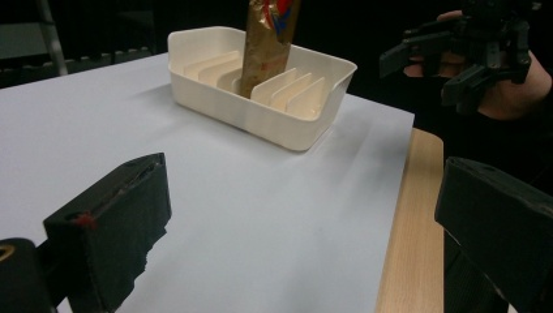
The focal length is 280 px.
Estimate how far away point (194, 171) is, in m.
0.289
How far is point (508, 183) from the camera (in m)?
0.061
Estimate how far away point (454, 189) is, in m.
0.071
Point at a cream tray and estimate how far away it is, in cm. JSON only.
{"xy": [287, 114], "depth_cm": 31.5}
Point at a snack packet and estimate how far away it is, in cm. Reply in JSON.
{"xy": [271, 13], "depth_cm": 30.8}
